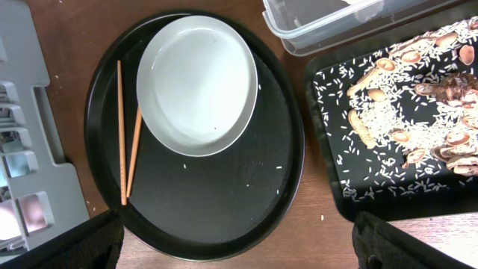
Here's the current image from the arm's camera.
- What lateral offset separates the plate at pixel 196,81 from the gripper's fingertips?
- 0.059 metres to the left
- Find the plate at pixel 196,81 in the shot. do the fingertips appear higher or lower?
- lower
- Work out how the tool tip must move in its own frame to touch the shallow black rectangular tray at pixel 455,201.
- 0.222 metres to the right / 0.092 metres down / 0.124 metres forward
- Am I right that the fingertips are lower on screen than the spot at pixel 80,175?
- yes
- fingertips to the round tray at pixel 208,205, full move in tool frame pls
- 0.045 metres to the left / 0.177 metres down / 0.214 metres forward
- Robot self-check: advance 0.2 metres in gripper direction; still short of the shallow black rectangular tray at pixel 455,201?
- no
